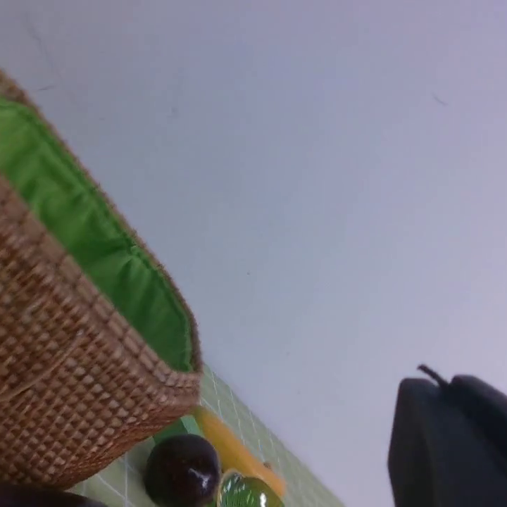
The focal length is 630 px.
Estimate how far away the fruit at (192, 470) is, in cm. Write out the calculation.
Actual size ≈ 6.3 cm
Edges: (144, 470), (220, 470)
Size in the image = 220 − 144 = 76 px
Depth = focal length × actual size / size in the image = 630 × 6.3 / 76 = 52.2 cm
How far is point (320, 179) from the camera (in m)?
0.76
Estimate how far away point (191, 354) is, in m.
0.46
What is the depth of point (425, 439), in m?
0.09
